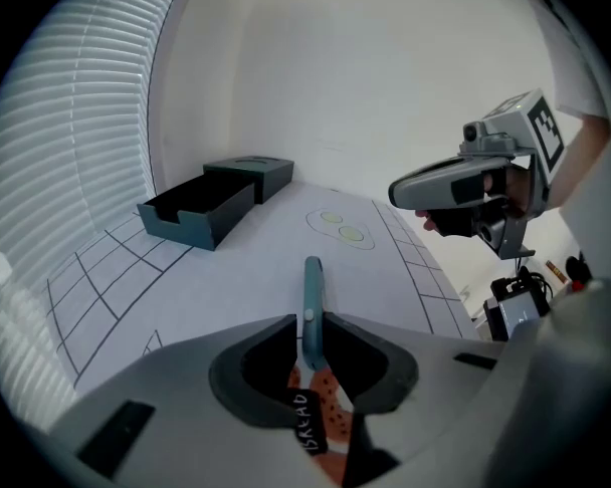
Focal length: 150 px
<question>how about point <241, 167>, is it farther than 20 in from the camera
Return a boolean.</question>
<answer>false</answer>
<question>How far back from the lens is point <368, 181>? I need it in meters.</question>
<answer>0.447 m</answer>
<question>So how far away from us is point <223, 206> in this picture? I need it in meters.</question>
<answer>0.175 m</answer>
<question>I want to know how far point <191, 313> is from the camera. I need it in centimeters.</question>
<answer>10.7 cm</answer>
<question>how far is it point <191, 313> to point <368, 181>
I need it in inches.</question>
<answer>20.7 in</answer>
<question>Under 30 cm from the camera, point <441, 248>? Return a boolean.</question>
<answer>false</answer>
